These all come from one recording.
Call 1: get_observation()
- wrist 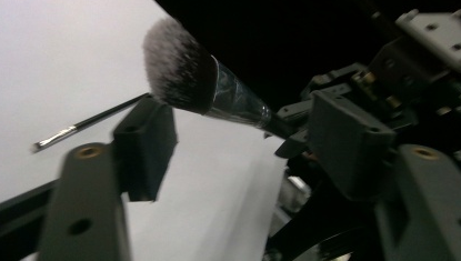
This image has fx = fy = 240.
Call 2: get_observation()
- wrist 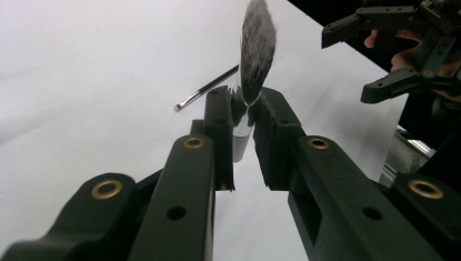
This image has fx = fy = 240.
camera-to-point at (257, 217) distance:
22 centimetres
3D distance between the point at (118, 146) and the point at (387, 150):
34 centimetres
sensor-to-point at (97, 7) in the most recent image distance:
30 centimetres
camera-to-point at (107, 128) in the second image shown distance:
22 centimetres
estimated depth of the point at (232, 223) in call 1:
27 centimetres
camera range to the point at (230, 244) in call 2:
20 centimetres
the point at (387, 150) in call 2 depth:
34 centimetres
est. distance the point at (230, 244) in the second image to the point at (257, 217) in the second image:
4 centimetres
